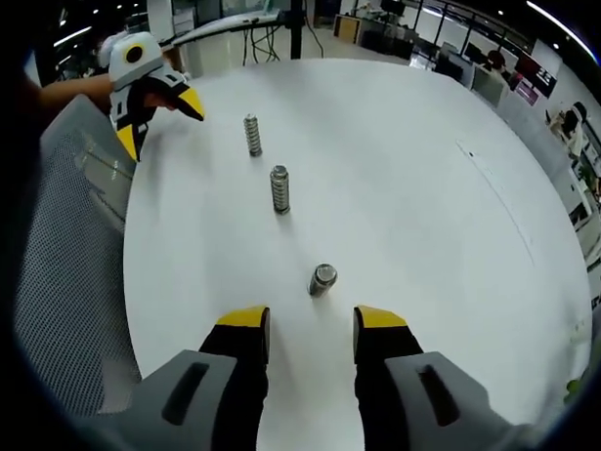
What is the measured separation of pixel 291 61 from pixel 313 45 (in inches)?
139.72

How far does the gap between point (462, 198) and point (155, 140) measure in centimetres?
50.6

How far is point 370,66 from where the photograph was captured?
1.529 ft

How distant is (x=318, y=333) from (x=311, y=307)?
0.075ft

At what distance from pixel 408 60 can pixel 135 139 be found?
4.810m

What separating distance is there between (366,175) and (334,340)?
18.6 centimetres

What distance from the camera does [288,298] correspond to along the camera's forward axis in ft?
0.552

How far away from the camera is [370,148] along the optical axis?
0.866ft

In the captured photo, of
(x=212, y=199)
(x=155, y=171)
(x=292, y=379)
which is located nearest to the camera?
(x=292, y=379)

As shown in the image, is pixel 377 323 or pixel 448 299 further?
pixel 448 299

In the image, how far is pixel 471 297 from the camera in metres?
0.162

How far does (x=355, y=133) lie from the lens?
28.1 cm

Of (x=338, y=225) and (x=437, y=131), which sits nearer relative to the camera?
(x=338, y=225)

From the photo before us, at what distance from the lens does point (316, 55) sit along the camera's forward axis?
2.323m

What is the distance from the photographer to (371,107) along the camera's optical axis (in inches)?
12.86

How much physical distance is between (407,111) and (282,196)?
1.129 ft

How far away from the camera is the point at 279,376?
13.5 centimetres

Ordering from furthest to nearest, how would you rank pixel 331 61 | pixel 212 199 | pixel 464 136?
pixel 331 61 > pixel 464 136 > pixel 212 199

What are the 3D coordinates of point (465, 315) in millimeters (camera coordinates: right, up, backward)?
(175, -99, -153)

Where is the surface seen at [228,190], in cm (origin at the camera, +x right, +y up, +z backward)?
(-8.2, 3.9, -22.2)

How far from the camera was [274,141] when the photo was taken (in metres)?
0.265

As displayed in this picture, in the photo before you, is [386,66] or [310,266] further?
[386,66]

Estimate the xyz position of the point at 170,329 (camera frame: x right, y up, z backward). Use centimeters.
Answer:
(-12.0, -9.7, -14.6)
